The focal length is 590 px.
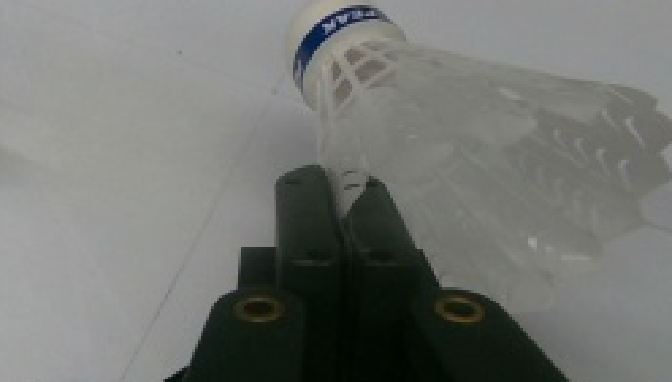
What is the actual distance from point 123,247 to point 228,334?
10.3cm

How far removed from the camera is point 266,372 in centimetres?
6.2

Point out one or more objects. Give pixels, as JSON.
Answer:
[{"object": "shuttlecock", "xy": [464, 134]}]

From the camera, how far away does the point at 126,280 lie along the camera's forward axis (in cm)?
15.6

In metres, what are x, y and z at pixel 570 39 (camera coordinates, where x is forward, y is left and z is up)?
(0.182, -0.068, 0.045)

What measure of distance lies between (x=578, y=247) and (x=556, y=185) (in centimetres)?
1.6

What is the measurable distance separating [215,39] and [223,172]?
1.84 inches

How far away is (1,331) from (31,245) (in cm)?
2.5

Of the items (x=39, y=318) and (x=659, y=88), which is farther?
(x=659, y=88)

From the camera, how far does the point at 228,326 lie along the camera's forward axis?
7.0cm

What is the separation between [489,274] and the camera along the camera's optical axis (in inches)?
5.47

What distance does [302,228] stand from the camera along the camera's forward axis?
0.089m

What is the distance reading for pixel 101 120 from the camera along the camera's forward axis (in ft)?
0.573

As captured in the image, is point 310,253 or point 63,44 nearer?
point 310,253

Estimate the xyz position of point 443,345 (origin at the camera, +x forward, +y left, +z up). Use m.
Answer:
(0.068, -0.012, -0.018)

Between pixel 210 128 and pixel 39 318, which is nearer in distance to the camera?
pixel 39 318

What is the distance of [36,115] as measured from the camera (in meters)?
0.176

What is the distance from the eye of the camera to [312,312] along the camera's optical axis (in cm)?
8.1
